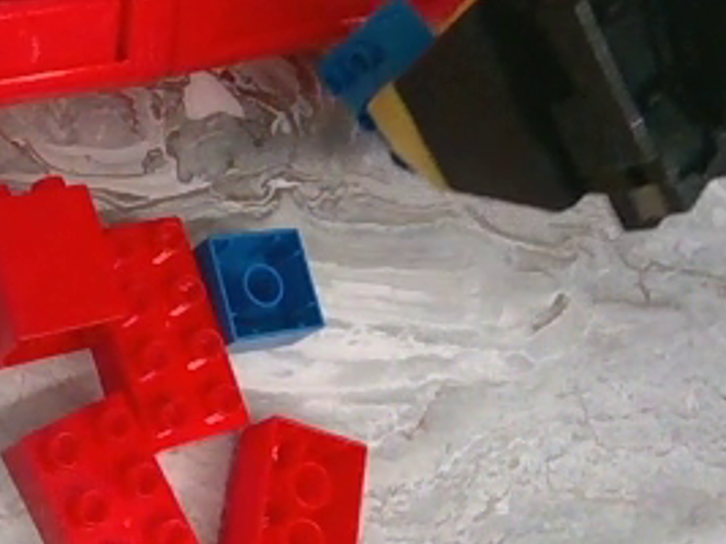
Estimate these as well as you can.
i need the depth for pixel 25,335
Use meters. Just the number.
0.254

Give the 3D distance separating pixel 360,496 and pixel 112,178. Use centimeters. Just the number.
11.9

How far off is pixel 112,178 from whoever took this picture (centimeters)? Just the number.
31.9

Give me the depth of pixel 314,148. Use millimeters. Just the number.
368

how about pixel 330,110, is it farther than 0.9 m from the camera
nope

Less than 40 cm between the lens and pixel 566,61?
yep

